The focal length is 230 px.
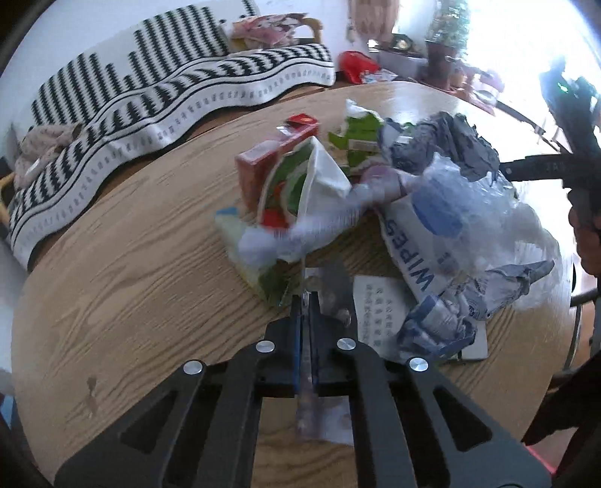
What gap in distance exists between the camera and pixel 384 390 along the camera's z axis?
5.3 cm

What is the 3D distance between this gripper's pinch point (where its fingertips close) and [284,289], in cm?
2.8

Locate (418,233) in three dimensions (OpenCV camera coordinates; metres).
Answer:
(0.071, -0.006, 0.127)

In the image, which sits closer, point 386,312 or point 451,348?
point 451,348

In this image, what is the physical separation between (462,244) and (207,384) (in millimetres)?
148

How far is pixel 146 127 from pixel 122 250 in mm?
604

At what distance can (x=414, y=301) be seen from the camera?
13.8cm

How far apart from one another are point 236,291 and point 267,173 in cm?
9.4

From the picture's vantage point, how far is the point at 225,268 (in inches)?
6.81

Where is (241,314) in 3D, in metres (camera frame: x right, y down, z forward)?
(-0.041, 0.049, 0.150)

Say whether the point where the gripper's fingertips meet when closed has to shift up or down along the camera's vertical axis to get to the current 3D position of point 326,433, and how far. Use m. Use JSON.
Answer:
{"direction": "down", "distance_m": 0.056}

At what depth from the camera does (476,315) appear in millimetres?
97

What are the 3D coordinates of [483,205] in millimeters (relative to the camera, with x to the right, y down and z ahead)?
(113, -24, 110)

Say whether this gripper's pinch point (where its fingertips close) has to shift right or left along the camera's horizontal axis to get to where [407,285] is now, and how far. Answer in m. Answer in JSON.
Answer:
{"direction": "right", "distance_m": 0.074}

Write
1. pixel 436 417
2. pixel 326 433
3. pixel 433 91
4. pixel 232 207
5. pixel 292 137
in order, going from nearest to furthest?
pixel 436 417 → pixel 326 433 → pixel 292 137 → pixel 232 207 → pixel 433 91

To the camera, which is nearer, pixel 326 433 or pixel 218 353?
pixel 326 433

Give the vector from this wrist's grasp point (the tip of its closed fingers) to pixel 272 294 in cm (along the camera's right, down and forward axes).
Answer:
(-1.9, -0.1, 2.1)

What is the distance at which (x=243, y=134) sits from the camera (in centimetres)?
30.5

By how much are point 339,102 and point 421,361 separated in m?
0.42

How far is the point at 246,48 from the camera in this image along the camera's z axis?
89.0cm

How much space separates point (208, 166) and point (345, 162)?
0.17 metres

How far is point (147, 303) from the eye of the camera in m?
0.16

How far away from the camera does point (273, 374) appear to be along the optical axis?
0.07 m

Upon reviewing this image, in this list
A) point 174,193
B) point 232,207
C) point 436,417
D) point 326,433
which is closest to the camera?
point 436,417

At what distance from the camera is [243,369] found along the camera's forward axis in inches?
2.52

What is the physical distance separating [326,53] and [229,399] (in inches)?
48.63

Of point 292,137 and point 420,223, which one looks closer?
point 420,223
